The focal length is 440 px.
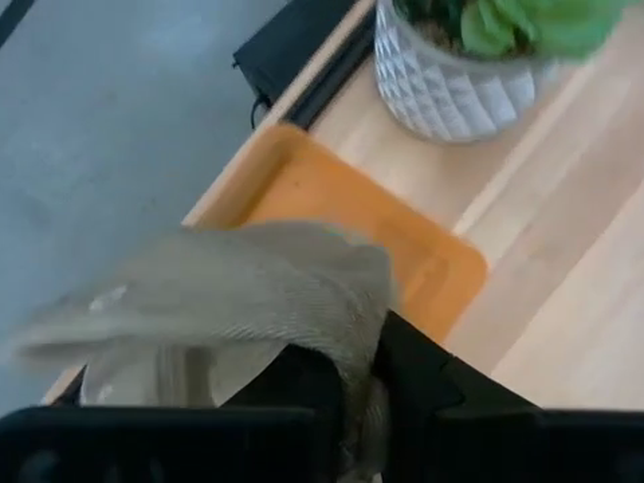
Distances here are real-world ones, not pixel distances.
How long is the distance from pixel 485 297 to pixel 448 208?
0.255 feet

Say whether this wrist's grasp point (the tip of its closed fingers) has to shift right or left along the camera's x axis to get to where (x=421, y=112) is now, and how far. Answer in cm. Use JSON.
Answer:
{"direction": "right", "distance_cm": 6.6}

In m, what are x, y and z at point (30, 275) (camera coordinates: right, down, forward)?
(-0.869, 0.102, 1.264)

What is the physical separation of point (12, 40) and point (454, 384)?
176.8 cm

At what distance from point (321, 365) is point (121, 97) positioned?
1.453 meters

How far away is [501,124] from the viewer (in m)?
0.337

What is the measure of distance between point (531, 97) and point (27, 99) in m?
1.520

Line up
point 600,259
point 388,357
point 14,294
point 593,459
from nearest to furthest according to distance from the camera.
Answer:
1. point 593,459
2. point 388,357
3. point 600,259
4. point 14,294

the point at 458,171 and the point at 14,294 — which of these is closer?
the point at 458,171

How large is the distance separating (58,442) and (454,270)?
13.59 inches

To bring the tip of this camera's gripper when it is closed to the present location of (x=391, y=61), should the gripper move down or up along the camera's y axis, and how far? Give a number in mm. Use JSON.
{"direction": "up", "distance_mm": 143}

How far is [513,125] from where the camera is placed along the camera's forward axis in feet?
1.198

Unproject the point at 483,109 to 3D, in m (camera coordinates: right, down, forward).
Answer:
(0.108, -0.089, 0.294)

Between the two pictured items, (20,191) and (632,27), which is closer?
(632,27)

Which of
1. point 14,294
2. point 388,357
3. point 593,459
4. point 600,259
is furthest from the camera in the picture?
point 14,294

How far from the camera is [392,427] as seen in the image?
0.253 ft

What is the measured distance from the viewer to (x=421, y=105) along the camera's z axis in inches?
12.30

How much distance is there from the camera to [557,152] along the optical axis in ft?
1.178

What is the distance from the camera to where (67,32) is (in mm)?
1348

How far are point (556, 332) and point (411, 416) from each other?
0.331 metres

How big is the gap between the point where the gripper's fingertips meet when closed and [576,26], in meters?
0.206

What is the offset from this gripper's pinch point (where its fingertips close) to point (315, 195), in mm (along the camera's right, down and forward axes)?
(-13, -59, 256)

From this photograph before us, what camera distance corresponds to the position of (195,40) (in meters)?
1.310

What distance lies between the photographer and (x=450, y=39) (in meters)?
0.240

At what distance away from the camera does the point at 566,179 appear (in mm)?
356

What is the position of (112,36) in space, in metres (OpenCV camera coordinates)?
(-0.655, -0.637, 1.335)
